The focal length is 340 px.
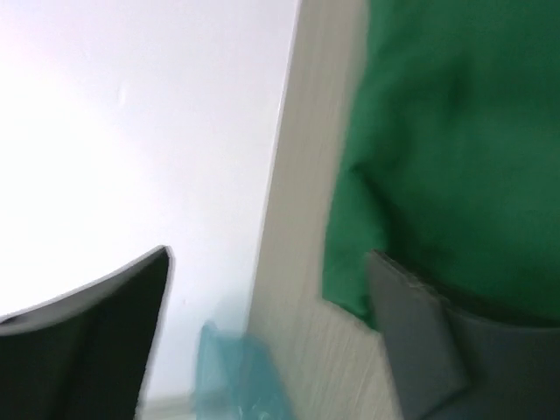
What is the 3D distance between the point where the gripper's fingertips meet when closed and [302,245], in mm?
240

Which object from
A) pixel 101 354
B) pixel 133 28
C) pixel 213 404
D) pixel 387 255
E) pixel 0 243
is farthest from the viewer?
pixel 213 404

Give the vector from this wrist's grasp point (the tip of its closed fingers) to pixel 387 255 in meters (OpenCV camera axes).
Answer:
(0.044, -0.001, -0.017)

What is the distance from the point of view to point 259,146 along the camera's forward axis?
461 mm

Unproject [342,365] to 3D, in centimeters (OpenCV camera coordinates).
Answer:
(5.4, 13.5, 30.1)

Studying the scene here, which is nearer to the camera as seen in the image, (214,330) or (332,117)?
(332,117)

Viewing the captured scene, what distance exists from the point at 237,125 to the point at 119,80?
14.2 centimetres

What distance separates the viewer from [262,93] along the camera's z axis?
1.417 ft

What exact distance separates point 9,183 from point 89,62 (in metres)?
0.163

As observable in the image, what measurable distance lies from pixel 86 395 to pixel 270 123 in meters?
0.406

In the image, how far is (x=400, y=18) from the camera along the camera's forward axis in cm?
20.9

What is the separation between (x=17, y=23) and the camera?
326 mm

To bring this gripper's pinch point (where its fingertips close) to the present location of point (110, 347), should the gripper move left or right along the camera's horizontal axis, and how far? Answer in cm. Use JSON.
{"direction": "left", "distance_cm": 4.4}

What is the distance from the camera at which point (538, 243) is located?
0.493 feet

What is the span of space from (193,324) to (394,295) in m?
0.490

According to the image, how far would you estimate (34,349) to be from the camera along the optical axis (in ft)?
0.211

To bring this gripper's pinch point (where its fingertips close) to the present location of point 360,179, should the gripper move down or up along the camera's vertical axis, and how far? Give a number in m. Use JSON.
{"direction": "up", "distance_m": 0.039}

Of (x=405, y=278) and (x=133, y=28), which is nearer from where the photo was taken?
(x=405, y=278)

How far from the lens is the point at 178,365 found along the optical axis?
1.890 feet

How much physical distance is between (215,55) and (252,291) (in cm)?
35.4

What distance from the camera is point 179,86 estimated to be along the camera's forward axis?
0.396m

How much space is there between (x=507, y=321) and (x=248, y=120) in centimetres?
40.7

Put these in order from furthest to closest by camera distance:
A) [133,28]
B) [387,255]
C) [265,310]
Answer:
[265,310], [133,28], [387,255]

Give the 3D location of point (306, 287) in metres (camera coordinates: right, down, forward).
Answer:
(0.028, 0.082, 0.375)

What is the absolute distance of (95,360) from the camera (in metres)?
0.086

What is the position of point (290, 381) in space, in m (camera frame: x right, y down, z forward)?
(0.011, 0.203, 0.407)

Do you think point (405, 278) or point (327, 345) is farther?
point (327, 345)
